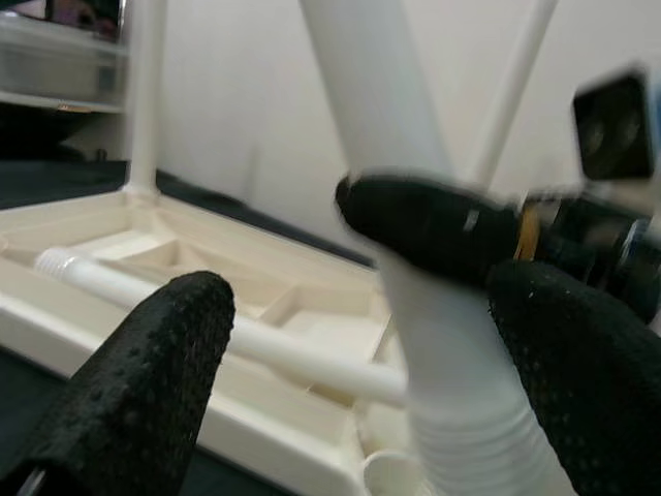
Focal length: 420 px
> Which one is more in the foreground, the surface at (x=537, y=314) or the surface at (x=242, y=422)?
the surface at (x=537, y=314)
> Please identify which of the surface at (x=260, y=213) and the surface at (x=129, y=439) is nearest the camera.
the surface at (x=129, y=439)
> Check: the surface at (x=587, y=326) nearer than 3 centimetres to camera?
no
> distance from the surface at (x=268, y=137) to the surface at (x=588, y=295) (centimetres)?
75.7 centimetres
> So how far away from us is the surface at (x=268, y=137) in this picture (centimetres)?
78.4 centimetres
